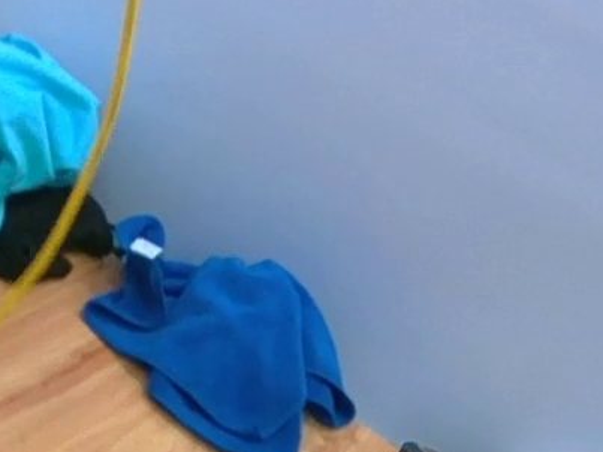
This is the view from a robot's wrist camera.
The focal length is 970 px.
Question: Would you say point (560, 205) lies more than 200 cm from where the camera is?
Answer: no

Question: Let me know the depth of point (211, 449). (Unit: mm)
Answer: That's 667 mm.

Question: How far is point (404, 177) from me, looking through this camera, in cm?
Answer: Roughly 79.3 cm from the viewpoint.

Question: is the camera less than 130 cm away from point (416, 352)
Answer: yes

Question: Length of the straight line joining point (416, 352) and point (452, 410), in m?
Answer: About 0.056 m.

